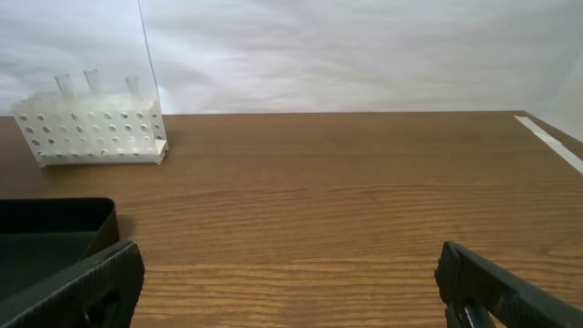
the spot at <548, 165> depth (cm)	47.7
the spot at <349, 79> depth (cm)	60.4
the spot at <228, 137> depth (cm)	53.2
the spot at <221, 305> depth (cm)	26.2
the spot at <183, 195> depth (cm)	39.3
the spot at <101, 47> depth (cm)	53.7
